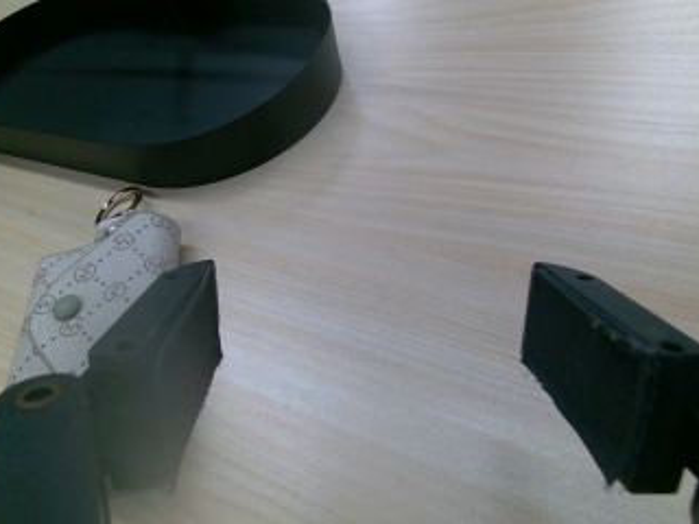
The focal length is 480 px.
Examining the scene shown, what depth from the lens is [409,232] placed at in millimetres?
195

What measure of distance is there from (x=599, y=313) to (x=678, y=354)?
14mm

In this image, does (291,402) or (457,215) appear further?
(457,215)

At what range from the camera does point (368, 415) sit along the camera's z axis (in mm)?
156

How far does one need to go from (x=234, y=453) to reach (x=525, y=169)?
0.522ft

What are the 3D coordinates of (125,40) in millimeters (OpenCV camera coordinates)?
(-169, -167, 349)

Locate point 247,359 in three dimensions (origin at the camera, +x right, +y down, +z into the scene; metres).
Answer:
(-0.038, 0.036, 0.176)

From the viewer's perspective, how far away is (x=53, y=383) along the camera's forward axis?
0.065m

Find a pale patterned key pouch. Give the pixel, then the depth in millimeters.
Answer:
[90,298], 170 millimeters

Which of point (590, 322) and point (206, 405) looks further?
point (206, 405)

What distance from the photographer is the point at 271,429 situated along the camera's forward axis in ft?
0.521

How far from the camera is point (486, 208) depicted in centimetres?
19.5

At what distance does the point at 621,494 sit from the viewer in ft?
0.428

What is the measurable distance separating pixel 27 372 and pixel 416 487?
13.8 cm

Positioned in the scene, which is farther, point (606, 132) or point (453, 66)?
point (453, 66)

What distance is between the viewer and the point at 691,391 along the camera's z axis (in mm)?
67

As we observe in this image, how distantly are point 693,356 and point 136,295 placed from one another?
16.3cm

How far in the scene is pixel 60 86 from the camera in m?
0.330
